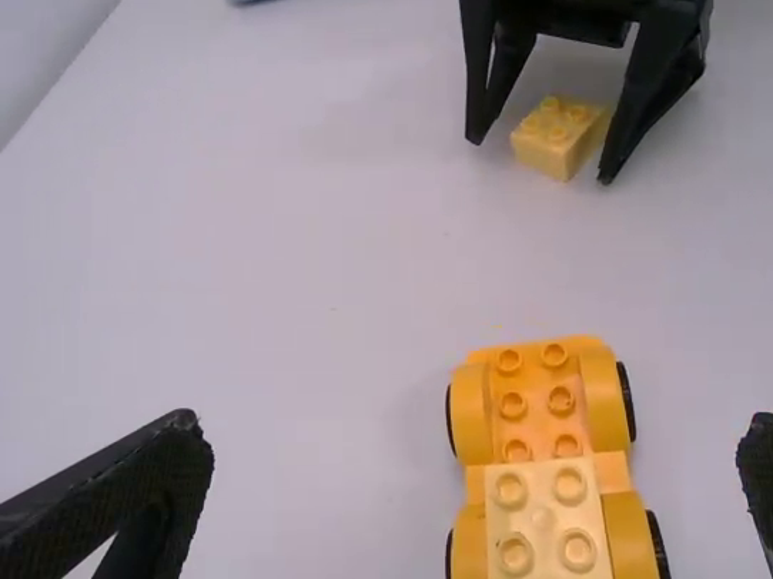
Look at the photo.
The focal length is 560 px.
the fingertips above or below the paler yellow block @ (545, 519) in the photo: Above.
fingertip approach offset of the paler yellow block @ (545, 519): 1 in.
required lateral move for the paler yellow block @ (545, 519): Right.
